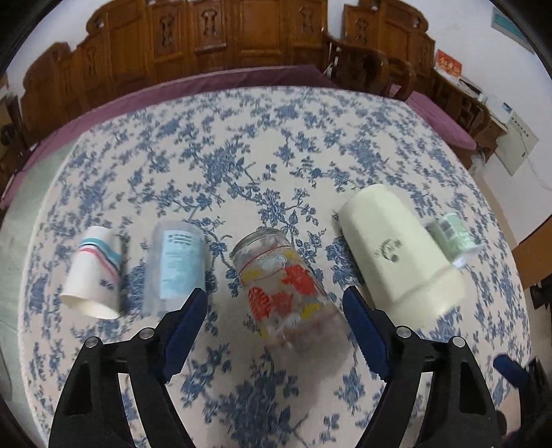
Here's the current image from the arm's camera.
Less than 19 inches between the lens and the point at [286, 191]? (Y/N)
Y.
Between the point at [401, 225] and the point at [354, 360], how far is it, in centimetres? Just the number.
13.3
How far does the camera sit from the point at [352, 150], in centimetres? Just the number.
31.8
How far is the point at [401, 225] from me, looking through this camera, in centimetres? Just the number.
15.6
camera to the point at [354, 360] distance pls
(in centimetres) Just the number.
16.7
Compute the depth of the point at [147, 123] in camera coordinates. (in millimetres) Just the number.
349
